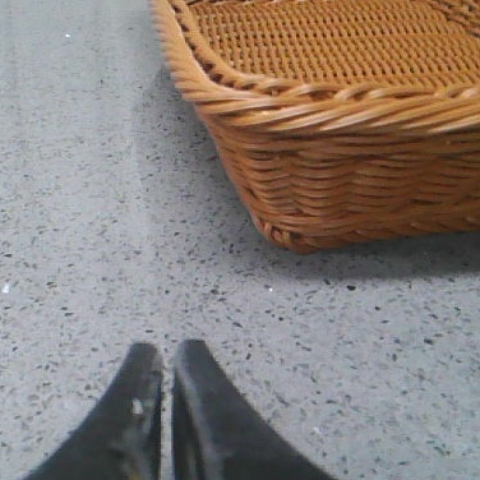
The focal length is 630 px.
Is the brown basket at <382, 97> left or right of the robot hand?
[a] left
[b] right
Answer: [b] right
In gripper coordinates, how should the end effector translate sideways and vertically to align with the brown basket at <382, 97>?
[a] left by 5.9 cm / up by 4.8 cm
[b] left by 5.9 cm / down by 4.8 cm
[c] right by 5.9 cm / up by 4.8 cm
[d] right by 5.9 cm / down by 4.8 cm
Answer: [c] right by 5.9 cm / up by 4.8 cm
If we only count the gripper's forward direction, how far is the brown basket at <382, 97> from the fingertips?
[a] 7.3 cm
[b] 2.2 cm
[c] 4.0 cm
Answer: [a] 7.3 cm
